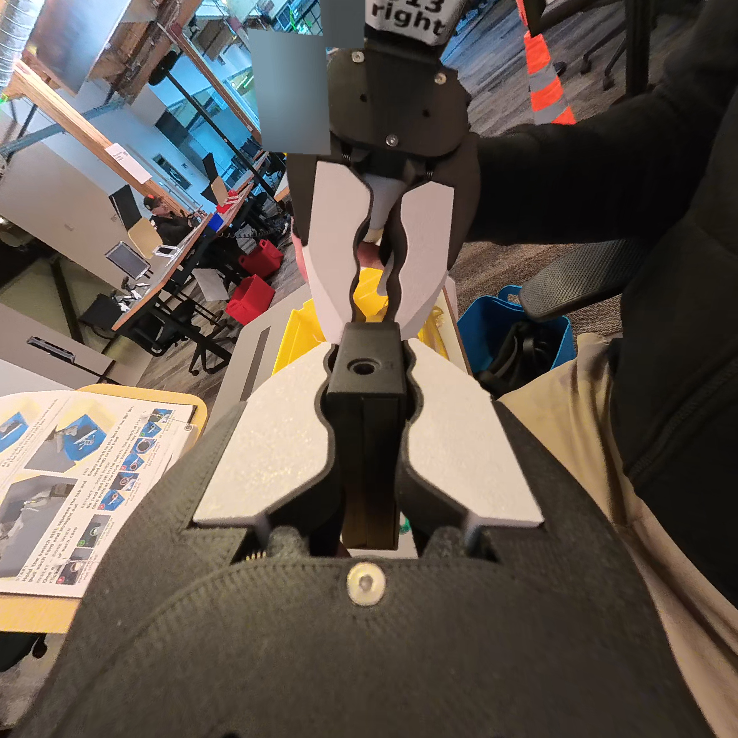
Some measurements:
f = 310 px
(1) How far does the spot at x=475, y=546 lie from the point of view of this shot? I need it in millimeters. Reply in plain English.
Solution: 63 millimetres or so.
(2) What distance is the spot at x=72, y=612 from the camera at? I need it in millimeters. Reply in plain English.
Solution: 377 millimetres from the camera.
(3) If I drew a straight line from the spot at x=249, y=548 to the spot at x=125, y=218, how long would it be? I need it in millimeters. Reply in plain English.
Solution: Straight line: 3134 millimetres.
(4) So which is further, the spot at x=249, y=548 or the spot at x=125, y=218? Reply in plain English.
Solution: That would be the spot at x=125, y=218.
